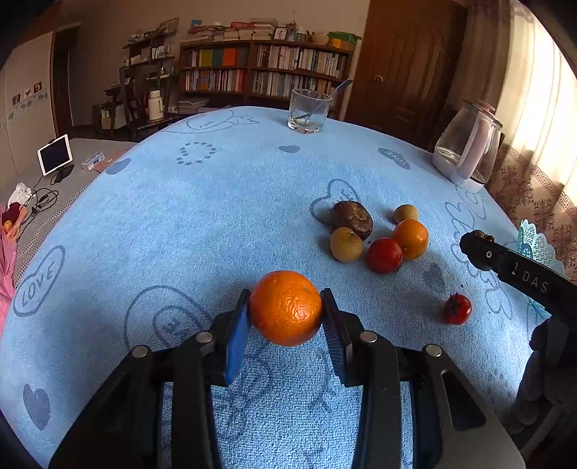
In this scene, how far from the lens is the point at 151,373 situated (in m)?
0.054

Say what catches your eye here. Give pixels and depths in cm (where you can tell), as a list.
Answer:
- water chestnut (351, 218)
- lone tomato (457, 309): 13.1 cm

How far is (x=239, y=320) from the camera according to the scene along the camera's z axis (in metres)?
0.088

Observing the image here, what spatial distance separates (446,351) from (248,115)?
1.566ft

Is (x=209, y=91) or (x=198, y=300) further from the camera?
(x=209, y=91)

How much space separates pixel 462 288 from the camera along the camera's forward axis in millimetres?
169

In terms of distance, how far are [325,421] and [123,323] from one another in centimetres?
13.3

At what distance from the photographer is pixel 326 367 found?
113mm

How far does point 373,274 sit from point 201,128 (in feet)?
1.086

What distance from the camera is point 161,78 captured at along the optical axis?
145.9cm

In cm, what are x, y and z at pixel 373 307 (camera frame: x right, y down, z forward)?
(6.3, 5.0, 14.8)

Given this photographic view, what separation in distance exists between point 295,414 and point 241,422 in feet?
0.095

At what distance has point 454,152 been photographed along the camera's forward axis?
39.3 cm

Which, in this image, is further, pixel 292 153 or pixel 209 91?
pixel 209 91

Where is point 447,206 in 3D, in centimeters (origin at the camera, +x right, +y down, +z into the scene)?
(24.6, -4.8, 27.2)

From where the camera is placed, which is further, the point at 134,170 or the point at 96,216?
the point at 134,170

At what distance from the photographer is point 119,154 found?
0.913m

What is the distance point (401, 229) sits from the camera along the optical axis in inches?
7.02
